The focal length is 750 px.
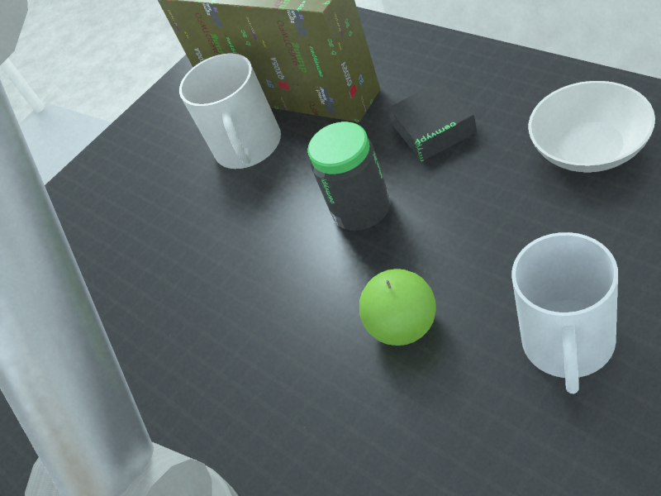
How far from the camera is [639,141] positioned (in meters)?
0.759

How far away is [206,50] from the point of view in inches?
37.37

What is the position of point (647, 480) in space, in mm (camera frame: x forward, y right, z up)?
(579, 246, -180)

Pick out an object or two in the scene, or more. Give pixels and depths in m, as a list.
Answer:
- jar (349, 175): 0.744 m

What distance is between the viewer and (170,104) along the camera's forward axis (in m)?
1.053

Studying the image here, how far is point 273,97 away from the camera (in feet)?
3.162

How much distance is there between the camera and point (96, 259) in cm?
90.1

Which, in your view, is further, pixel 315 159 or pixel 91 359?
pixel 315 159

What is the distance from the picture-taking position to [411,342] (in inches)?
27.37

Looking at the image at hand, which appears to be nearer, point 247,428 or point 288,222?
point 247,428

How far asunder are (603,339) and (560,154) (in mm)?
256

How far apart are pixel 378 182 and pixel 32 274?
43.1 centimetres

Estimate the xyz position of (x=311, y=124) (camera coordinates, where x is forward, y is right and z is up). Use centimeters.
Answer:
(94.3, -2.3, 15.6)

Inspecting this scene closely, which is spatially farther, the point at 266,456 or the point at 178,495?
the point at 266,456

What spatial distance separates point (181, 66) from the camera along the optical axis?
110.3 cm

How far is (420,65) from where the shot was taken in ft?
3.132

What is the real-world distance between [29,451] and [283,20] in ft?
1.746

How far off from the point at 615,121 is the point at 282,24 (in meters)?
0.379
